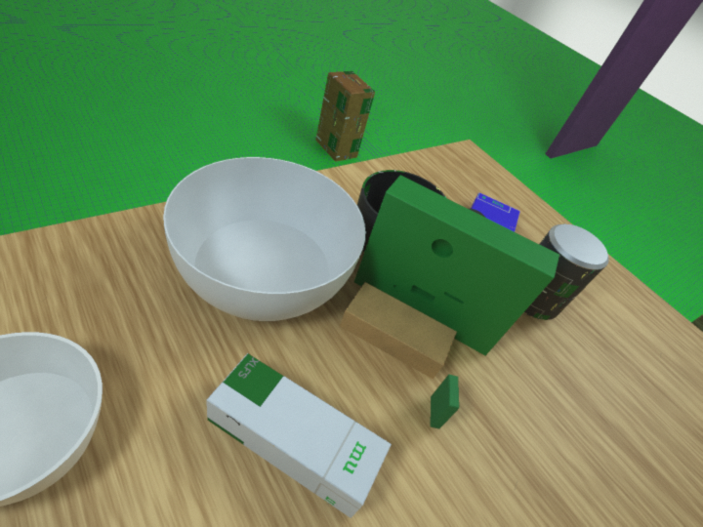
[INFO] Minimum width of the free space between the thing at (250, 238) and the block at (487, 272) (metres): 0.006
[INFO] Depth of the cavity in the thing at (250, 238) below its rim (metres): 0.080
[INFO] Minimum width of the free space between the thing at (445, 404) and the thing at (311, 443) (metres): 0.066
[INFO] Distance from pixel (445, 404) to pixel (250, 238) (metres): 0.303
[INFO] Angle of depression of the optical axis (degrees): 46
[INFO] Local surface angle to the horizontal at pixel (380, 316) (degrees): 0
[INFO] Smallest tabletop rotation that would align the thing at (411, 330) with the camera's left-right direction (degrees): 27
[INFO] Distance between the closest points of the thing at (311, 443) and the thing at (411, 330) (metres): 0.107
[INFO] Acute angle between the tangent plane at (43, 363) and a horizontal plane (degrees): 72
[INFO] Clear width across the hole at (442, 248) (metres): 0.023
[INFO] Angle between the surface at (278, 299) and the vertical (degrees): 1
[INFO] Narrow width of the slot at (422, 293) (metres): 0.012
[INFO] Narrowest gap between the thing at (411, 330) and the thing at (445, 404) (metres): 0.021
